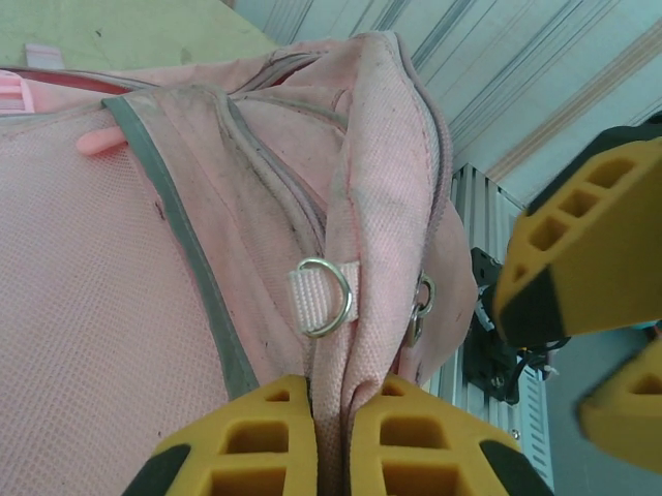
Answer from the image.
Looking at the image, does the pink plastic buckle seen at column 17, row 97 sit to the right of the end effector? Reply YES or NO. NO.
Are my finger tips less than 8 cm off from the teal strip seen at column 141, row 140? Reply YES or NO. NO.
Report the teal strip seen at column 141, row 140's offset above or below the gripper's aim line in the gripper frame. 1.0 in up.
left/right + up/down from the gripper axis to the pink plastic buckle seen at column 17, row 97 7.6 in to the left, 1.8 in up.
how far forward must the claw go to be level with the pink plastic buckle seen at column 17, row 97 About 7.5 in.
